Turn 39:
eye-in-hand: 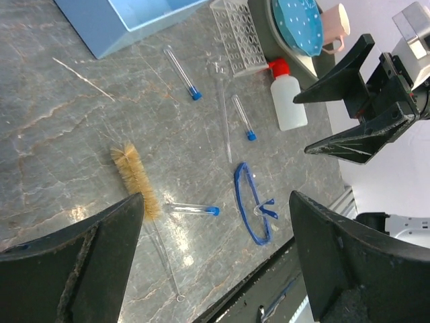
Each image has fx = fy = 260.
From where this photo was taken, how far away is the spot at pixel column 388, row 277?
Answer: 6.2 cm
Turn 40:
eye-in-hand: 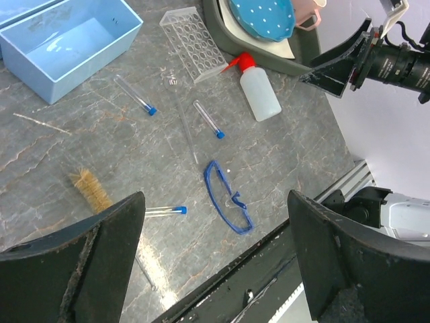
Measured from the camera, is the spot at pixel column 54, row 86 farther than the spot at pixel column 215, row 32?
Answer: no
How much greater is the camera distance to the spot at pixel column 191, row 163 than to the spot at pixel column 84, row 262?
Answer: 38.8 cm
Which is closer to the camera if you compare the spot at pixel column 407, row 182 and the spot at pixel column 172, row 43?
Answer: the spot at pixel column 172, row 43
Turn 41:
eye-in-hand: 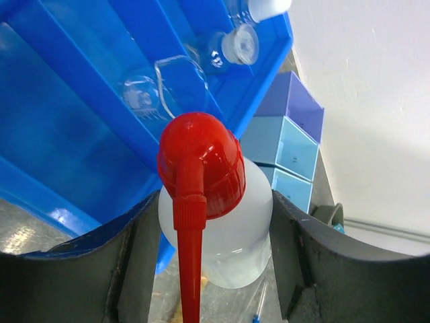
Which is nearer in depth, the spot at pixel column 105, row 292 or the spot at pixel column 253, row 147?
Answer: the spot at pixel column 105, row 292
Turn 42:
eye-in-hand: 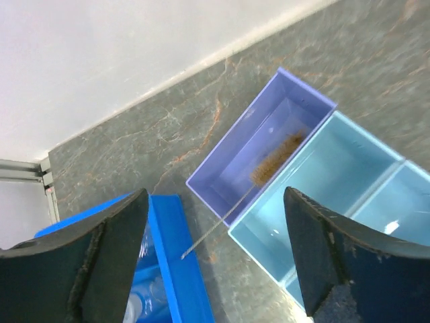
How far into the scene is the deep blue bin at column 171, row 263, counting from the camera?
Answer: 29.8 cm
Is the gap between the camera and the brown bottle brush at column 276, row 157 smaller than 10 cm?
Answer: no
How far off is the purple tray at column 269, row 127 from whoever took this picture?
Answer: 35.1 cm
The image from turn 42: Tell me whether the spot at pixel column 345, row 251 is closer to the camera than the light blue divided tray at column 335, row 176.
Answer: yes
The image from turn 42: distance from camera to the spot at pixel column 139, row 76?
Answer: 38.7 cm
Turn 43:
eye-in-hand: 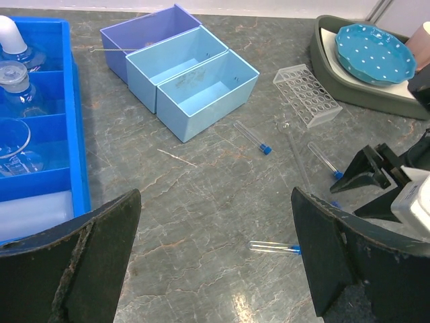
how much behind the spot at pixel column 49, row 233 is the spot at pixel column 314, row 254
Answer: 2.8 cm
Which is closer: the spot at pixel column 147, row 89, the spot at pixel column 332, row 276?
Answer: the spot at pixel column 332, row 276
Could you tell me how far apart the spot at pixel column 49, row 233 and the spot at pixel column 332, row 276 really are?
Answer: 10.1 cm
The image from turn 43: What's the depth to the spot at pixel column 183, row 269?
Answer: 34.2 cm
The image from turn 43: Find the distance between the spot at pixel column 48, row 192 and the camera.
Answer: 33.0 cm
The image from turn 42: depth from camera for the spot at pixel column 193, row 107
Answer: 39.8 cm
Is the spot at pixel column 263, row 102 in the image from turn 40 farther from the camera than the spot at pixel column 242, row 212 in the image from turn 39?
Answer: yes
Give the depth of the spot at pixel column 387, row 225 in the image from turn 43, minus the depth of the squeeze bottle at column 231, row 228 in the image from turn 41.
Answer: 32.6 cm
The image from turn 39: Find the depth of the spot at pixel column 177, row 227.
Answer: 34.1 cm
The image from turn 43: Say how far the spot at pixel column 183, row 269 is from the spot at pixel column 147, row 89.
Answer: 27.5 cm
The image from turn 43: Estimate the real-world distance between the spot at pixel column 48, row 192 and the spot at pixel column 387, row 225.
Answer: 52.4 cm
